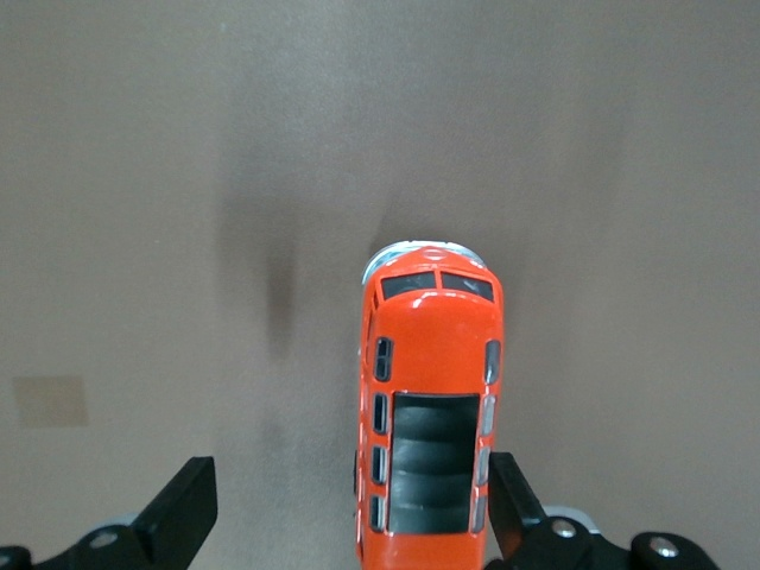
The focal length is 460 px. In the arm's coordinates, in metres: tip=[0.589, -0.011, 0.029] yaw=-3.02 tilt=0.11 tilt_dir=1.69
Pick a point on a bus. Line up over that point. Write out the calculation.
Bus: pixel (431, 416)
Spot straight below the gripper: (354, 464)
Gap right in the image ≈ 0.025 m
Gap up in the image ≈ 0.027 m
Image right, in the arm's axes = (cos(yaw), sin(yaw)) = (cos(-3.02), sin(-3.02)) = (-0.993, -0.121)
Image up, in the arm's axes = (-sin(yaw), cos(yaw)) = (0.121, -0.993)
Move = gap right × image right + gap up × image up = 0.025 × (-0.993, -0.121) + 0.027 × (0.121, -0.993) = (-0.022, -0.030) m
Goal = tip + move = (0.589, -0.011) + (-0.022, -0.030) = (0.567, -0.041) m
Length of the move = √((-0.022)² + (-0.030)²) = 0.037 m
Lined up already (within 0.02 m)? 0.037 ≥ 0.02, so no
